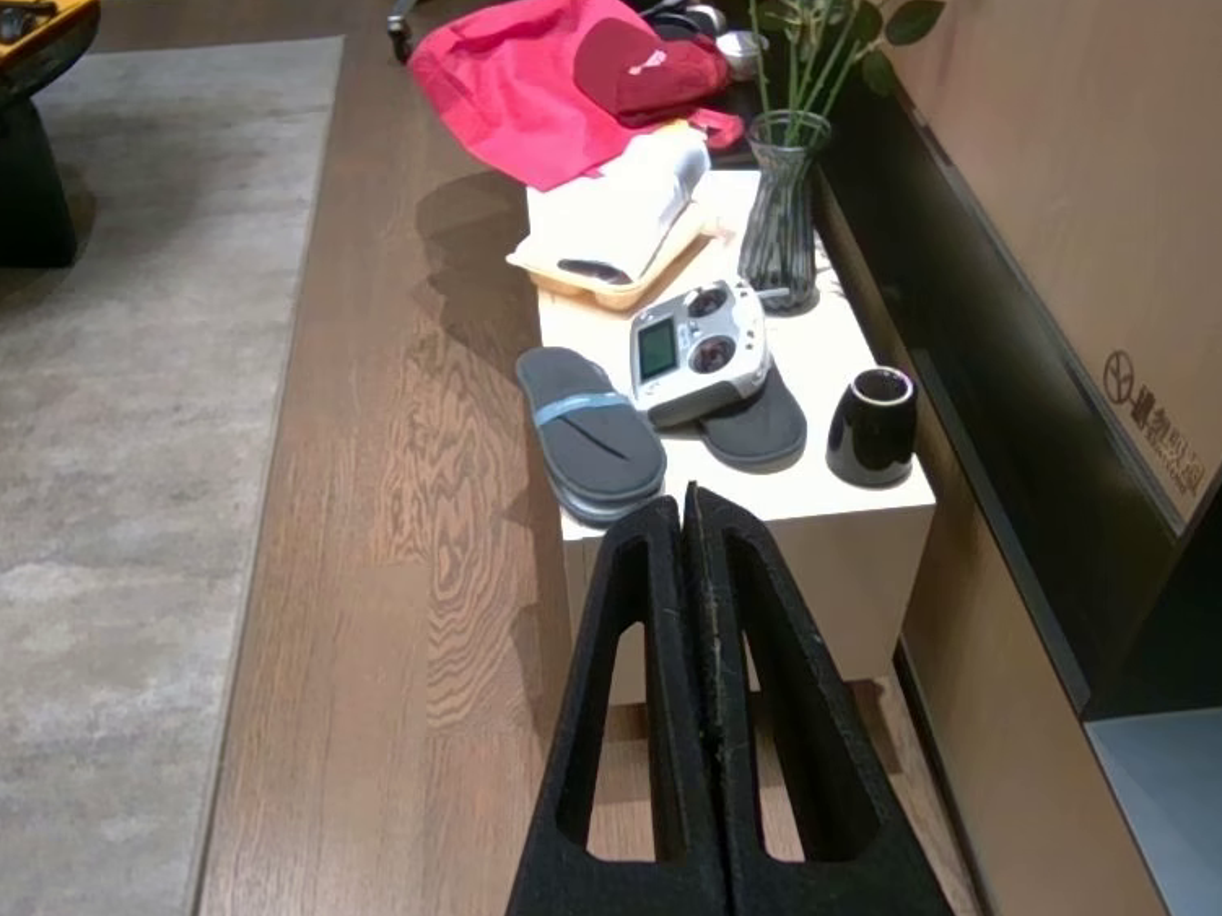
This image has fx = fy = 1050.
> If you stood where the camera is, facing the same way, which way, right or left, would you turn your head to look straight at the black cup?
right
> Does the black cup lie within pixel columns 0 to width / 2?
no
